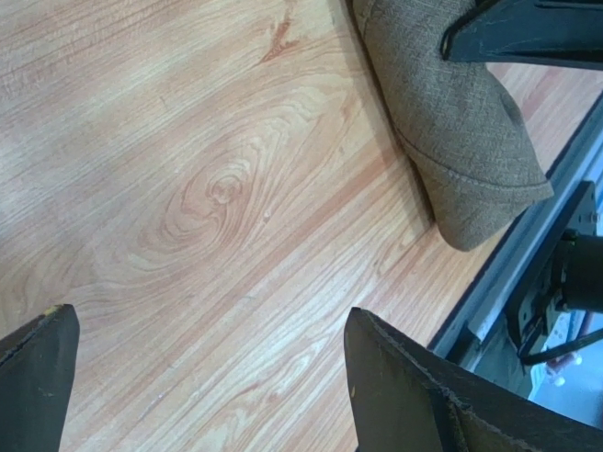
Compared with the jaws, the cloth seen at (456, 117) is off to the right.
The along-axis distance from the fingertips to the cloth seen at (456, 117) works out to 14.2 centimetres.
